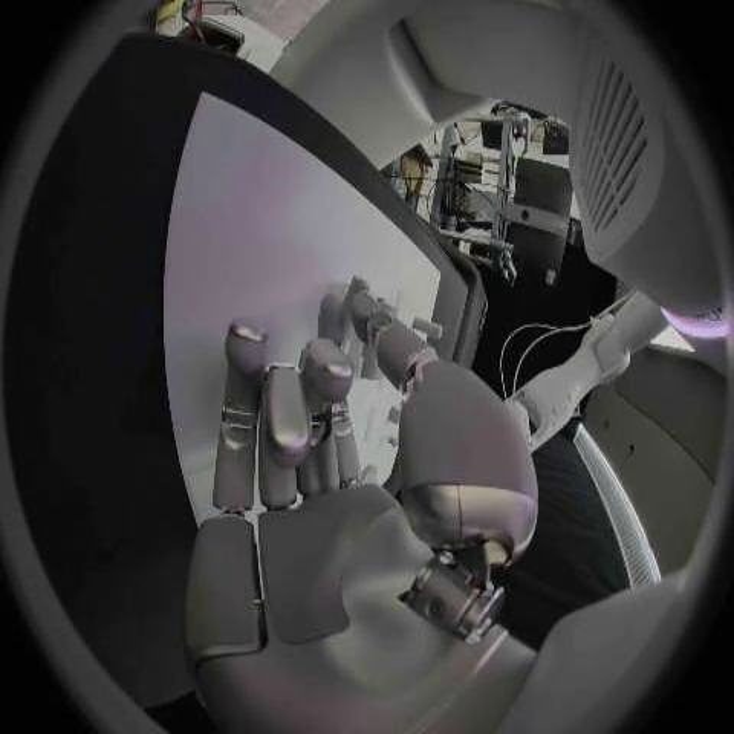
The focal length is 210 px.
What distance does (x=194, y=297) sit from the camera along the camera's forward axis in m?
0.082

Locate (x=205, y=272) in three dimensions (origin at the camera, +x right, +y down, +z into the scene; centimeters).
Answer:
(-8.0, -3.8, 8.3)

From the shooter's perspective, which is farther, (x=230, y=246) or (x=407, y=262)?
(x=407, y=262)

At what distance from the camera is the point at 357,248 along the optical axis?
166 mm

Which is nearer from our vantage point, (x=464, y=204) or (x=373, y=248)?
(x=373, y=248)

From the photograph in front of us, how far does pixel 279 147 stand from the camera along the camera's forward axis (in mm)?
89

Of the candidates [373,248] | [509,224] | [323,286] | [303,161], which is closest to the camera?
[303,161]

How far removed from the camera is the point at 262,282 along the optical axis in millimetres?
111

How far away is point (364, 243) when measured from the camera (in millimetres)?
173

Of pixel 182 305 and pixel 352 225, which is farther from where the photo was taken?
pixel 352 225

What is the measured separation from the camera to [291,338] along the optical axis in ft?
0.460

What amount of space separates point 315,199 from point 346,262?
0.163ft

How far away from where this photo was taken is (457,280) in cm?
49.1

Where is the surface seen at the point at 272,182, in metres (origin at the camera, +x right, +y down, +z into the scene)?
(-0.051, -0.085, 0.095)

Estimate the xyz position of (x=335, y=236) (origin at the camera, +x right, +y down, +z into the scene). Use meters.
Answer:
(-0.020, -0.079, 0.145)

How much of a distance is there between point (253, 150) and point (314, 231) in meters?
0.060

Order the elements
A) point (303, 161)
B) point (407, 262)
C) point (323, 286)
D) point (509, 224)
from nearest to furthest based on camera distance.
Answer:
point (303, 161) → point (323, 286) → point (407, 262) → point (509, 224)

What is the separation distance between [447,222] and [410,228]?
107.5 cm

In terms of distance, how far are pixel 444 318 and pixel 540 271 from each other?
89.6cm

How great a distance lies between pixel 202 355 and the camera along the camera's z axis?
0.306ft

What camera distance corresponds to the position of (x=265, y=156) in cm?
8.6

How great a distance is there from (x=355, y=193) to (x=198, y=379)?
157 millimetres

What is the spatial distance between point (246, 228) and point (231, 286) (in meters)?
0.027
